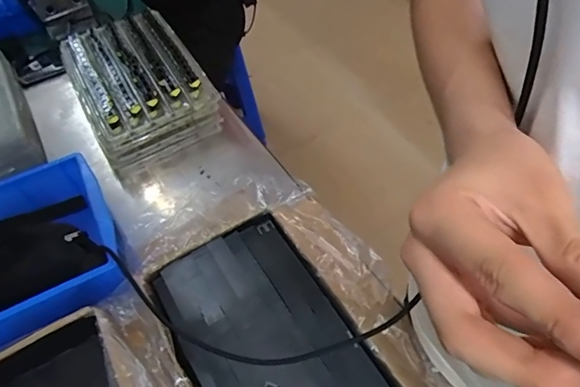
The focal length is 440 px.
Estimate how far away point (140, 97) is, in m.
0.828
